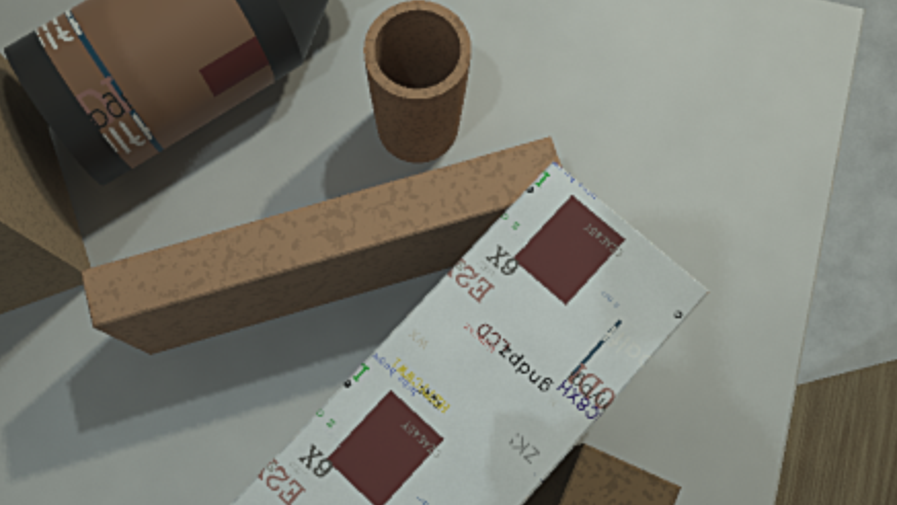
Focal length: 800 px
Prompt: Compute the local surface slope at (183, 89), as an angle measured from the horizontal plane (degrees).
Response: 61

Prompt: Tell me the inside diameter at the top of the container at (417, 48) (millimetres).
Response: 34

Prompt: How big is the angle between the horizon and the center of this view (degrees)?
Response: 74

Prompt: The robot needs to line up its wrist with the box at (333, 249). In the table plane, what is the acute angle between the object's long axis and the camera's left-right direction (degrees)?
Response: 17

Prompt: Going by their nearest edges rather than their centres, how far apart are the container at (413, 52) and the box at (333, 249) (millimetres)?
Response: 28

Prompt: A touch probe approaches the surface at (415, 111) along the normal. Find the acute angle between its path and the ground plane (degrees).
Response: 1

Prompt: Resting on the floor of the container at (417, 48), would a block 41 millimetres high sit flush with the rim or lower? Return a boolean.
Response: true

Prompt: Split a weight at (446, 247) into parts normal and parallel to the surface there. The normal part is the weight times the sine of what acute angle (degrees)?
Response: 0

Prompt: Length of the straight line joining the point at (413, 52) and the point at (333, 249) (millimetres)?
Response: 106

